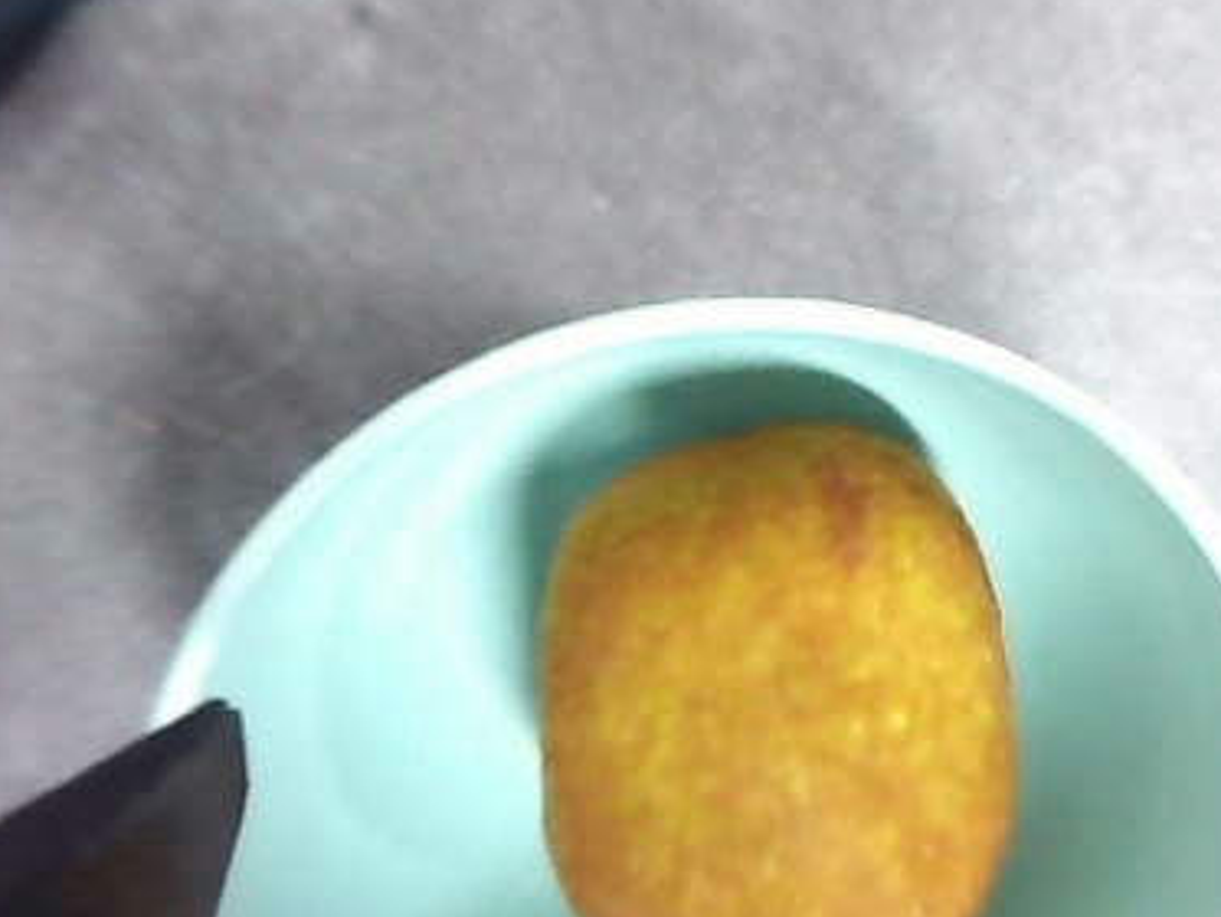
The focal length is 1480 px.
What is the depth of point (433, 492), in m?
0.185
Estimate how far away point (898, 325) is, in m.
0.150
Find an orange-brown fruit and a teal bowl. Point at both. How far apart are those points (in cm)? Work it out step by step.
Orange-brown fruit: pixel (777, 712), depth ≈ 16.0 cm
Teal bowl: pixel (387, 673), depth ≈ 18.7 cm
Difference across the image ≈ 4.9 cm
Depth difference = 18.7 − 16.0 = 2.7 cm
Straight-line distance = √(difference across the image² + depth difference²) = √(4.9² + 2.7²) = 5.6 cm
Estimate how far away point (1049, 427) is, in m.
0.162
